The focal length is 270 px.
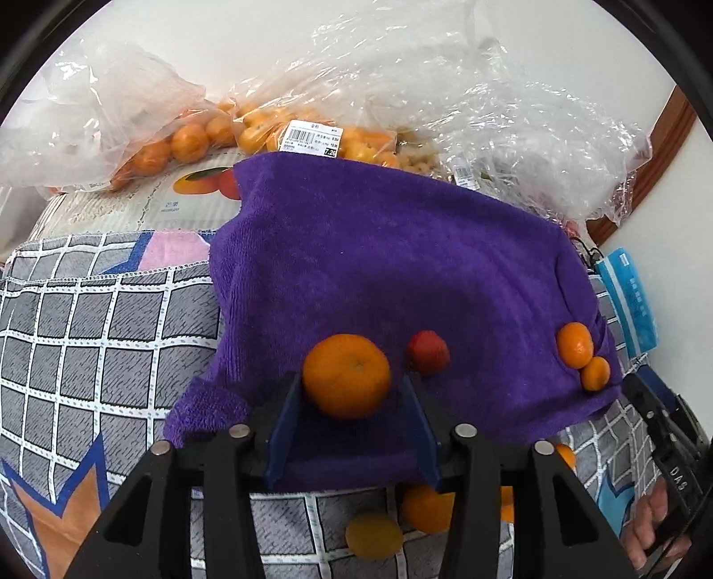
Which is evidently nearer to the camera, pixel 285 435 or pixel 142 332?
pixel 285 435

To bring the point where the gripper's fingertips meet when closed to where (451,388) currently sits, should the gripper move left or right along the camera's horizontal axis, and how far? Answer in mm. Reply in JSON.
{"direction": "right", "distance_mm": 61}

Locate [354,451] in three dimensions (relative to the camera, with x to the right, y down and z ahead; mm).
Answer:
(2, 70, 122)

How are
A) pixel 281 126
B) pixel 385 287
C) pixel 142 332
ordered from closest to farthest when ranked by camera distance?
1. pixel 142 332
2. pixel 385 287
3. pixel 281 126

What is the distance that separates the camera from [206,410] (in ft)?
0.265

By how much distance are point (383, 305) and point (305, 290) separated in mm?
49

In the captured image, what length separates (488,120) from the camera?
0.665ft

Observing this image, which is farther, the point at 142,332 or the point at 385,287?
the point at 385,287

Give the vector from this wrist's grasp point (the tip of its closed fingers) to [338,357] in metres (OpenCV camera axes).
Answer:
(-0.005, -0.015, -0.018)

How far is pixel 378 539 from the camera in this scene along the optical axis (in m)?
0.092

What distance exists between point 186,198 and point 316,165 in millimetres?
110

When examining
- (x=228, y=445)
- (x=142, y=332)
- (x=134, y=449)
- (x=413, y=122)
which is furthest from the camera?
(x=413, y=122)

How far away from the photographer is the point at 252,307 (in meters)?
0.120

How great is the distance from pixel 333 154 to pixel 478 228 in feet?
0.500

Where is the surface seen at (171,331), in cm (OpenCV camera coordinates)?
(-10.0, 1.2, 12.9)

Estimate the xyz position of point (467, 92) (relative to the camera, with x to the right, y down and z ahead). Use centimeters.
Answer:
(11.9, -22.2, 19.6)

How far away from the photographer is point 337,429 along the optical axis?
0.413ft

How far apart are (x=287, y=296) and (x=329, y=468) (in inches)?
3.54

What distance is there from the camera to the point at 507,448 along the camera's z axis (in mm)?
68

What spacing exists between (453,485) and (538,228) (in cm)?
29.4

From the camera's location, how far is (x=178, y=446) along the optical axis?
7.4 cm

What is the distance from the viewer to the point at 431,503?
10.0 centimetres

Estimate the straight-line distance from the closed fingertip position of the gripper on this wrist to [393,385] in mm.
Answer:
29

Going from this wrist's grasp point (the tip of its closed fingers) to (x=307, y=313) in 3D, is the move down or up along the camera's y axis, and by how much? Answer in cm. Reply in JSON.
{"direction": "up", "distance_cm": 3.3}

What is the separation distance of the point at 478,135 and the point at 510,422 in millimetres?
258

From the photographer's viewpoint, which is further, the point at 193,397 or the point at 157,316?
the point at 157,316

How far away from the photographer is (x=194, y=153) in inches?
7.90
